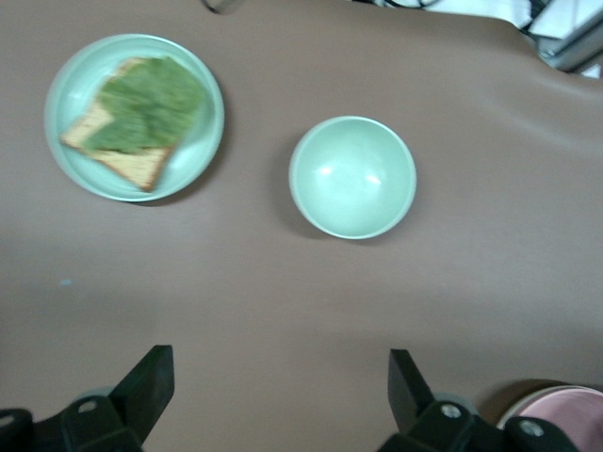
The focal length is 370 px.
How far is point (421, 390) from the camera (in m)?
0.116
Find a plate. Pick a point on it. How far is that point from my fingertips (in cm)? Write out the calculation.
Where the fingertips would meet: pixel (281, 368), depth ≈ 16.4 cm
Plate: pixel (82, 75), depth ≈ 43.0 cm
Ahead = object depth - fingertip depth = 43.0 - 16.4 = 26.6 cm
Right of the fingertips ≈ -25.4 cm
Down from the fingertips ≈ -24.6 cm
Distance = √(ahead² + right² + down²) = √(26.6² + (-25.4)² + (-24.6)²) = 44.2 cm
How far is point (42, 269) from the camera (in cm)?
43.0
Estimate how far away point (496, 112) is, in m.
0.459
